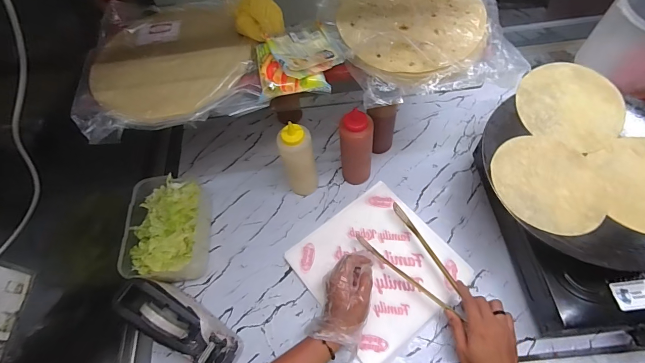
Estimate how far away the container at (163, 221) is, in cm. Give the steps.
Opposite edges: (170, 173), (169, 282)
Actual size ≈ 21.4 cm
Size in pixels = √((170 - 169)² + (282 - 173)²) = 109 px
Focal length ≈ 340 px
Depth = focal length × actual size / size in pixels = 340 × 21.4 / 109 = 66.8 cm
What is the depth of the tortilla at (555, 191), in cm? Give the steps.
Opposite edges: (492, 185), (604, 186)
Actual size ≈ 18.2 cm
Size in pixels = √((604 - 492)² + (186 - 185)²) = 112 px
Depth = focal length × actual size / size in pixels = 340 × 18.2 / 112 = 55.2 cm
